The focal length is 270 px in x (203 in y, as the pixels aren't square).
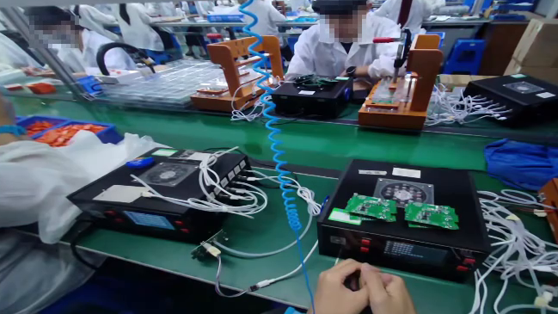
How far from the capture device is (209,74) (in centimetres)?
144.4

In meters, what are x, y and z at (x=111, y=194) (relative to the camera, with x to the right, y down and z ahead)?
(-0.298, 0.094, 0.538)

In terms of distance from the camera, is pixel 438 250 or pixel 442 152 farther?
pixel 442 152

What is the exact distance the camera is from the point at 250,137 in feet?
4.07

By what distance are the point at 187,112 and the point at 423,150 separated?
3.077 ft

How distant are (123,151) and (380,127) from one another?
743 millimetres

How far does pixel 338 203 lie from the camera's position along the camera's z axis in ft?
1.37

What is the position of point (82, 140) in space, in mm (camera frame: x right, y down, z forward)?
(-506, -49, 811)

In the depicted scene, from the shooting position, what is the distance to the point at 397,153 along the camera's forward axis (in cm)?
101.8

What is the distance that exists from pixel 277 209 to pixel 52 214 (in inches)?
17.47

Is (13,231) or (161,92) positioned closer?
(13,231)

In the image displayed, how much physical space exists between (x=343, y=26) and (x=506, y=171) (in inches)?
34.04

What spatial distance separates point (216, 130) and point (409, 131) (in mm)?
809

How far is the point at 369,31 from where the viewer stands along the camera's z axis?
1.08 metres

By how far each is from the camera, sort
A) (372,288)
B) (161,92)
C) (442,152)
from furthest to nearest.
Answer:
(161,92) → (442,152) → (372,288)

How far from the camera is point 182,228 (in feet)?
1.60

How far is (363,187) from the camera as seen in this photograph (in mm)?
444

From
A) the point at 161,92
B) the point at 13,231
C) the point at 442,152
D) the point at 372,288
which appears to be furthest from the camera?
the point at 161,92

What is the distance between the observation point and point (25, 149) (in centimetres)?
66.8

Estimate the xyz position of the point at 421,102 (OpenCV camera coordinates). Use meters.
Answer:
(0.430, -0.216, 0.766)

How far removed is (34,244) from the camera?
2.478 feet

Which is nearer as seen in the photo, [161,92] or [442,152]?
[442,152]

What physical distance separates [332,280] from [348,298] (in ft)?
0.12
